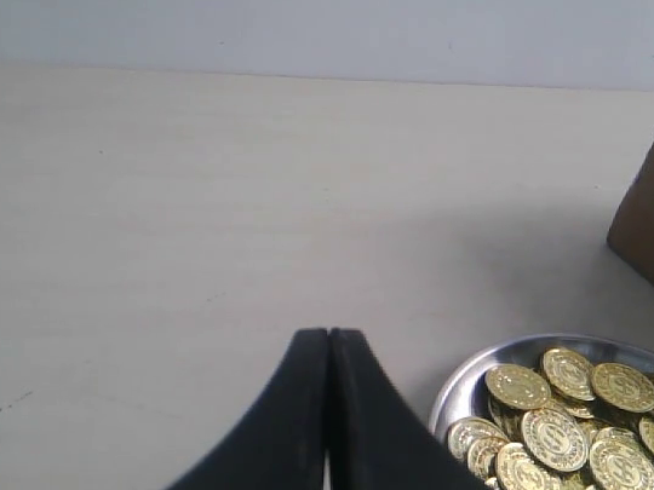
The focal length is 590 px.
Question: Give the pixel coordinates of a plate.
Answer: (460,378)

